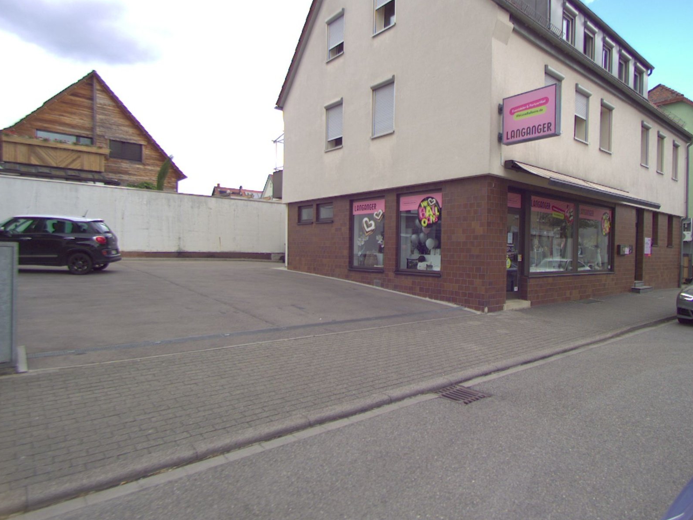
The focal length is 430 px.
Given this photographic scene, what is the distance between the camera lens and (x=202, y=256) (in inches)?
848

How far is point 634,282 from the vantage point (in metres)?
15.5

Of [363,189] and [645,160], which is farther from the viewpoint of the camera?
[645,160]

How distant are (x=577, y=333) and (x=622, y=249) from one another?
28.2ft

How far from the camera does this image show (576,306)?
11028mm

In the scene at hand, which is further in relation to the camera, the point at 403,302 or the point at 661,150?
the point at 661,150

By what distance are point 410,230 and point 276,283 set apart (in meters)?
4.17

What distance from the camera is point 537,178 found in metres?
10.8

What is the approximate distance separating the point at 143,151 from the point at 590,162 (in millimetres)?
25979

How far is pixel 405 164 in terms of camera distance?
11.7 meters

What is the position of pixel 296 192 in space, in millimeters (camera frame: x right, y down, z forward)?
(-1873, -2409, 16239)

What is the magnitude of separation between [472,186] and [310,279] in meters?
5.82

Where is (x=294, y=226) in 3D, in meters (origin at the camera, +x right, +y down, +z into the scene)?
(-1.98, -1.22, 16.73)

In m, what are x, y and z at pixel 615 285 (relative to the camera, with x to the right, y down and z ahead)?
(9.24, 0.86, 14.40)

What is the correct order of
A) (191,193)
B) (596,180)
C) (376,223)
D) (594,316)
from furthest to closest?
(191,193) > (376,223) > (596,180) > (594,316)

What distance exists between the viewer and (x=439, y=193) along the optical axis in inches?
438

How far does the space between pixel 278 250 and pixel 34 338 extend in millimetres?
18209

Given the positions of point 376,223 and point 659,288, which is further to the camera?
point 659,288

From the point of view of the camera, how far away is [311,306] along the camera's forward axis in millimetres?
9254

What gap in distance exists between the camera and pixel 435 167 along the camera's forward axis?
10.9 m

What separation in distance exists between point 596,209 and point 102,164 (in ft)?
84.8

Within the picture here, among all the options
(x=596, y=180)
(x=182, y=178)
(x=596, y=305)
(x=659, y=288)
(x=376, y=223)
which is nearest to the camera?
(x=596, y=305)

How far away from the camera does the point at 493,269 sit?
32.8 feet
